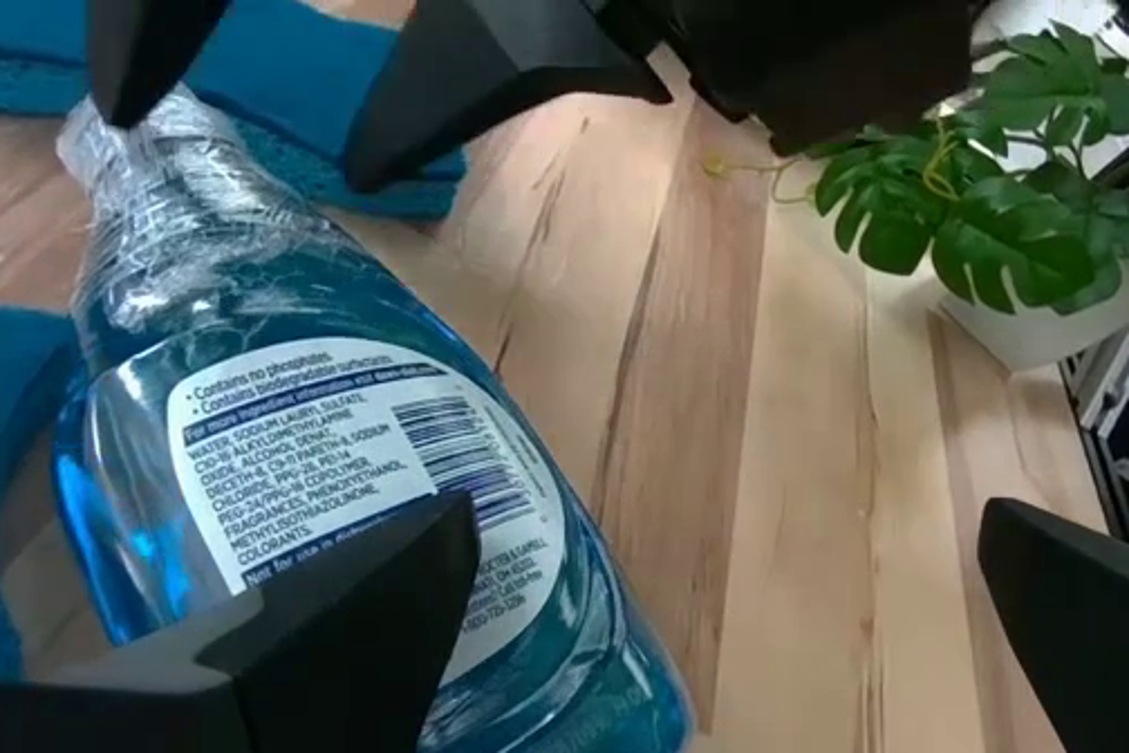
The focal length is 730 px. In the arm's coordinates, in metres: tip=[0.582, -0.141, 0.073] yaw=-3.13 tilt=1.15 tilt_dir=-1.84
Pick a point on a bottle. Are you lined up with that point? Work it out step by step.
Bottle: pixel (292, 404)
Spot straight below the gripper: (644, 611)
Gap right in the picture ≈ -0.065 m
Gap up in the picture ≈ 0.016 m
Picture right, in the arm's axes = (cos(yaw), sin(yaw)) = (cos(-3.13), sin(-3.13)) = (-1.000, -0.012)
Picture up, in the arm's axes = (-sin(yaw), cos(yaw)) = (0.012, -1.000)
Move = gap right × picture right + gap up × picture up = -0.065 × (-1.000, -0.012) + 0.016 × (0.012, -1.000) = (0.065, -0.015) m
Target = tip + move = (0.582, -0.141) + (0.065, -0.015) = (0.647, -0.156) m
Distance to move = √(0.065² + (-0.015)²) = 0.067 m
Lined up (within 0.02 m)? 0.067 ≥ 0.02, so no
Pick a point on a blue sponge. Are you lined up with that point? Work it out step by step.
Blue sponge: pixel (292, 59)
Spot straight below the gripper: (644, 611)
Gap right in the picture ≈ -0.100 m
Gap up in the picture ≈ 0.133 m
Picture right, in the arm's axes = (cos(yaw), sin(yaw)) = (cos(-3.13), sin(-3.13)) = (-1.000, -0.012)
Picture up, in the arm's axes = (-sin(yaw), cos(yaw)) = (0.012, -1.000)
Move = gap right × picture right + gap up × picture up = -0.100 × (-1.000, -0.012) + 0.133 × (0.012, -1.000) = (0.102, -0.132) m
Target = tip + move = (0.582, -0.141) + (0.102, -0.132) = (0.684, -0.273) m
Distance to move = √(0.102² + (-0.132)²) = 0.167 m
Lined up (within 0.02 m)? 0.167 ≥ 0.02, so no
